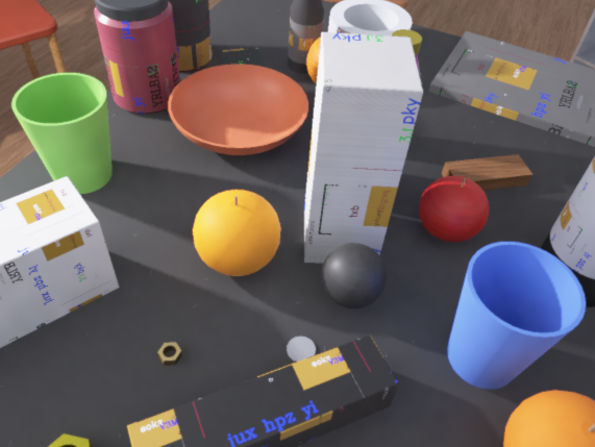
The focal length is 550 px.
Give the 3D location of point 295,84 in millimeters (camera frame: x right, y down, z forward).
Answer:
(-2, -164, 652)

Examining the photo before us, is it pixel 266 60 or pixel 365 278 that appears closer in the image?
pixel 365 278

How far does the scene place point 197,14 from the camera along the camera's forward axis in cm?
67.1

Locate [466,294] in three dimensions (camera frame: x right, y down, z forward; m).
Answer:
(0.121, 0.051, 0.396)

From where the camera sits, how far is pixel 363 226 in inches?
19.02

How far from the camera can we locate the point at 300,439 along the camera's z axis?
0.400 meters

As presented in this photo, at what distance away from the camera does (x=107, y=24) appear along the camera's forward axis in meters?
0.573

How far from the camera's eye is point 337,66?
0.393 metres

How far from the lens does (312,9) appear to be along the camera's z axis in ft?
2.209

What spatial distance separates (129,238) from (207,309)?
11.4 centimetres

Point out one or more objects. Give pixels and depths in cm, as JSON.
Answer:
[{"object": "cup", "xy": [70, 140], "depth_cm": 50.3}, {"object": "bottle", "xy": [304, 22], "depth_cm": 68.2}, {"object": "coin", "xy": [300, 348], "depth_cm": 46.0}]

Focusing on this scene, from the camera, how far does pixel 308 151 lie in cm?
63.0

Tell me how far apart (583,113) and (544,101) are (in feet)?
0.157

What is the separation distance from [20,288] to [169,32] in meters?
0.326

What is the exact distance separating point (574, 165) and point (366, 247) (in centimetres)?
32.6

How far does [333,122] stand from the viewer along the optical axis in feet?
1.310
